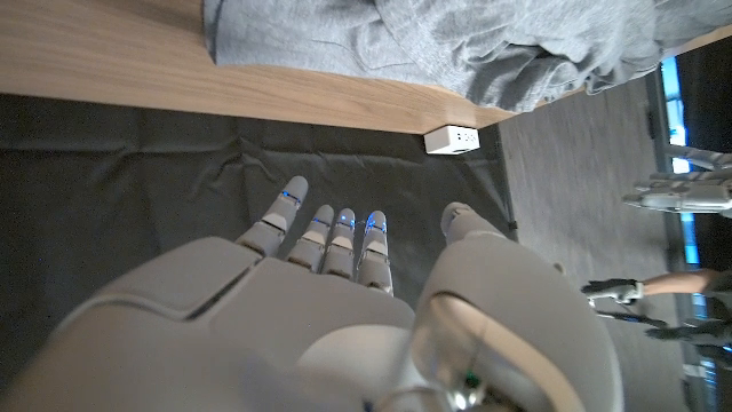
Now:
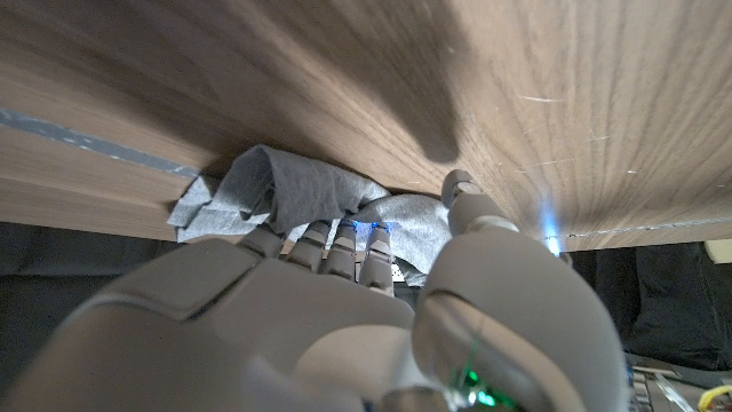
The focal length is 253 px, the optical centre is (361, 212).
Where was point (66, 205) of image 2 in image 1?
[142, 29]
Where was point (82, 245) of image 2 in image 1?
[176, 121]
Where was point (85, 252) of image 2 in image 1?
[180, 127]
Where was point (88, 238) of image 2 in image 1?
[178, 115]
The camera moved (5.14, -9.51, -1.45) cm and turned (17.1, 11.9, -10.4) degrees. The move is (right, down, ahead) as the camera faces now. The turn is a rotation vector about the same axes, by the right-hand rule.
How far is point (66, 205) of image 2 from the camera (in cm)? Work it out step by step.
Same point in image 1: (142, 29)
Lens distortion: small, but non-square pixels can throw off triangulation
Depth by eye: about 20.0 cm
